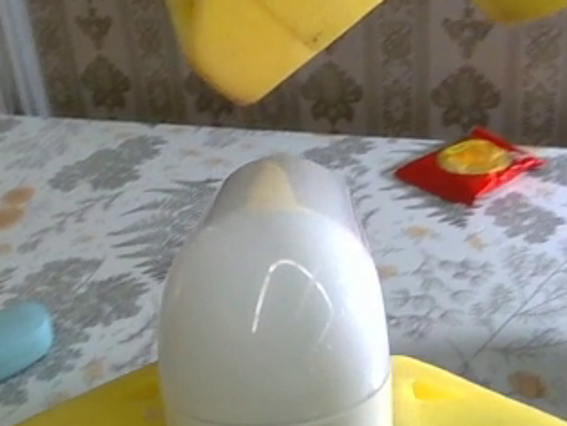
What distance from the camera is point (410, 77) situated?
715 mm

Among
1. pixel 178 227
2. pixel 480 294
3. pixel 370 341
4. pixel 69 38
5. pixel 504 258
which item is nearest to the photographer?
pixel 370 341

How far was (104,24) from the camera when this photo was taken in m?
0.802

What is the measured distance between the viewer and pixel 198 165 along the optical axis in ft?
2.222

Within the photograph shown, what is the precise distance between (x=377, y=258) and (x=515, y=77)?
0.919 ft

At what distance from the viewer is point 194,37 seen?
0.125m

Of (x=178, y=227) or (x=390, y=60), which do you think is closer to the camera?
(x=178, y=227)

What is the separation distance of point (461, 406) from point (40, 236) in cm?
55.4

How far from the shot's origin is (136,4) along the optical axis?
2.541 feet

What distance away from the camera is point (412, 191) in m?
0.601

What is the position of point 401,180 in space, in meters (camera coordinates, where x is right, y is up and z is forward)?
(0.103, 0.030, 0.618)

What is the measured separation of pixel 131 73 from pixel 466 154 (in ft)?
1.370

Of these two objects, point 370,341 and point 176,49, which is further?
point 176,49

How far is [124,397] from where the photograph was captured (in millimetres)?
77

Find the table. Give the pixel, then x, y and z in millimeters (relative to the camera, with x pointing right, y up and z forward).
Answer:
(149,194), at (-120, 17, 633)

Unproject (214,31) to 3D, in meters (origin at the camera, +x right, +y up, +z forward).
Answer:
(-0.013, 0.033, 0.126)

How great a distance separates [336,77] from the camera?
2.434 ft

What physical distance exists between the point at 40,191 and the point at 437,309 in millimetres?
387
